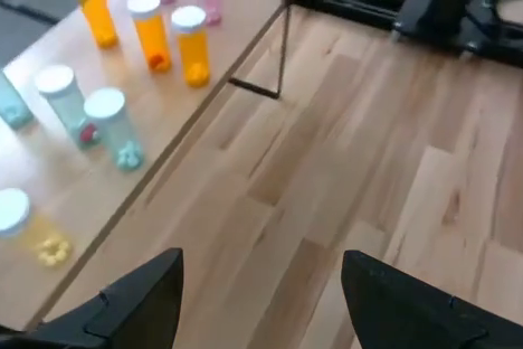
If one sentence says the orange medicine bottle at (161, 63) is not left of centre and another says the orange medicine bottle at (161, 63) is not right of centre, which sentence is correct, the first or the second?
(A) the second
(B) the first
Answer: (A) the second
If the white cap at (5, 210) is towed to the left on screen, is it being pulled toward the orange medicine bottle at (161, 63)?
(A) yes
(B) no
Answer: (B) no
Suppose both were swapped for identical balls at the same spots. Which ball would appear larger, the orange medicine bottle at (161, 63) or the white cap at (5, 210)?
(A) the white cap
(B) the orange medicine bottle
Answer: (A) the white cap
